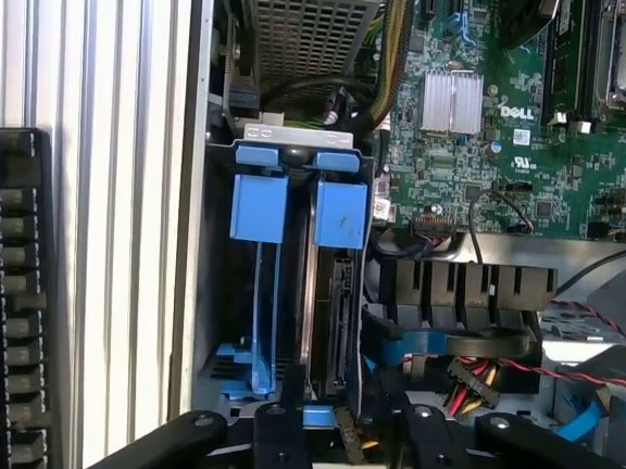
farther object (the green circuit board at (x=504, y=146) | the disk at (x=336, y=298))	The green circuit board.
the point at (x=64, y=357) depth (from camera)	31.7cm.
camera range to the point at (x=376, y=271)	32.2cm.
